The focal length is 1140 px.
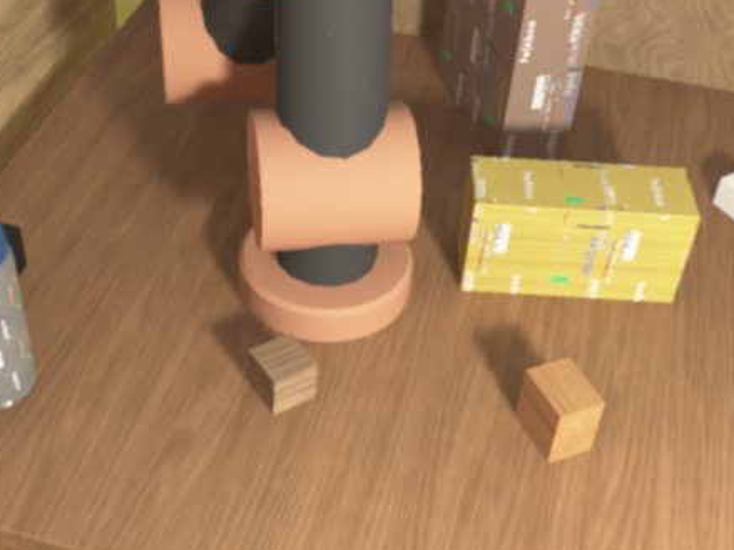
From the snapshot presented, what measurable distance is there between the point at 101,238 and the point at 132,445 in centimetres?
23.0

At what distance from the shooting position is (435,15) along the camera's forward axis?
1.217m

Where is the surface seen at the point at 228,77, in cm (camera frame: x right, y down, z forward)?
(-11.0, -15.6, 89.9)

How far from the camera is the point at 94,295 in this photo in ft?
2.963

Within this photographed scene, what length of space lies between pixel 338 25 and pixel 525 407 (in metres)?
0.298

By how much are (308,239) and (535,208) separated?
180mm

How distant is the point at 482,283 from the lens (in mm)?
930

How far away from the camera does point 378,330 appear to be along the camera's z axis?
0.889 m

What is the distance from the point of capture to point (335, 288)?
2.875 feet

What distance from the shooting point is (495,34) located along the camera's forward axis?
1017mm

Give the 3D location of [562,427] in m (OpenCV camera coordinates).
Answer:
(0.134, 0.104, 0.783)

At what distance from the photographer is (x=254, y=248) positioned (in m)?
0.905

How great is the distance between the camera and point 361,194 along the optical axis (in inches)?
31.90

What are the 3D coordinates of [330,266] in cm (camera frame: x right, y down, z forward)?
(-2.8, -0.6, 86.3)

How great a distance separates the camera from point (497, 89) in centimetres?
103.2
